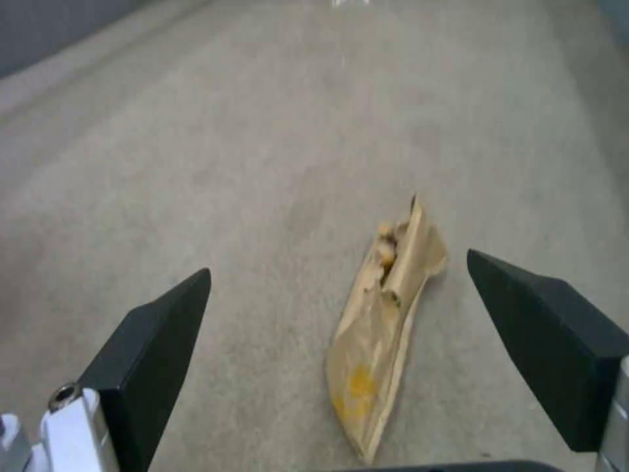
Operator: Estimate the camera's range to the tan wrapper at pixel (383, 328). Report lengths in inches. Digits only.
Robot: 9.9
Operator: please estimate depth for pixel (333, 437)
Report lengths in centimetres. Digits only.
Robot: 25.6
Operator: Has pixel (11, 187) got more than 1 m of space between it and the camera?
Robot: nope
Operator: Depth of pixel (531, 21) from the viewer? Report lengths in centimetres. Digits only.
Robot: 85.0
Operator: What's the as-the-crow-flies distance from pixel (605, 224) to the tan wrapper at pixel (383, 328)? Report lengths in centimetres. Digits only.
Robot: 34.9
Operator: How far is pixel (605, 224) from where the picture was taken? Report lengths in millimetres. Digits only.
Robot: 398
